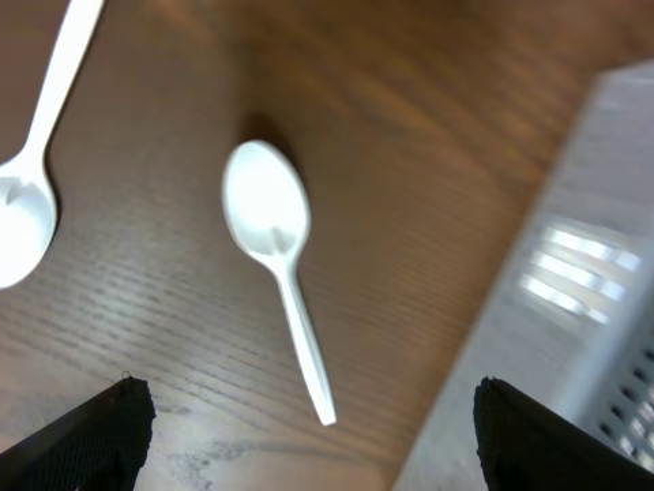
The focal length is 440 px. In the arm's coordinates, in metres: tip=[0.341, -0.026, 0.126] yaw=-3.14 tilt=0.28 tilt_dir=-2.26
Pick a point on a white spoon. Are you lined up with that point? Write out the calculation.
White spoon: pixel (267, 212)
Spot straight below the gripper: (259, 252)
Offset right in the image ≈ 0.004 m
Offset up in the image ≈ 0.020 m
Image right, in the arm's axes = (cos(yaw), sin(yaw)) = (cos(-3.14), sin(-3.14)) = (-1.000, -0.002)
Image up, in the arm's axes = (-sin(yaw), cos(yaw)) = (0.002, -1.000)
Move = offset right × image right + offset up × image up = 0.004 × (-1.000, -0.002) + 0.020 × (0.002, -1.000) = (-0.004, -0.020) m
Goal = tip + move = (0.341, -0.026) + (-0.004, -0.020) = (0.337, -0.046) m
Distance to move = √((-0.004)² + (-0.020)²) = 0.02040 m
Lined up (within 0.02 m)? 0.02040 ≥ 0.02, so no
